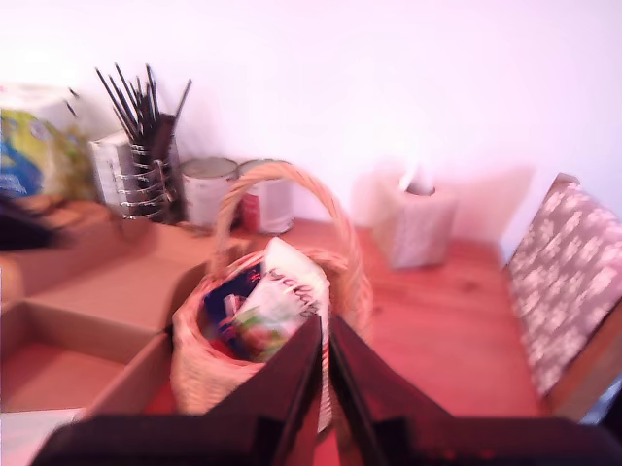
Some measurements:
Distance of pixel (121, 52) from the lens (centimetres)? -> Approx. 81.5 cm.
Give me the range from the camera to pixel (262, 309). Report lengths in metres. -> Approx. 0.418 m.
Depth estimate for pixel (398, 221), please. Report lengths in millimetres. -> Approx. 704 mm.
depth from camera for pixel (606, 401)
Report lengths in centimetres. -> Approx. 47.5 cm.
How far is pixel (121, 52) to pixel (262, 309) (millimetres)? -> Approx. 647 mm.
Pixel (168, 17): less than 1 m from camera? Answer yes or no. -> Yes.
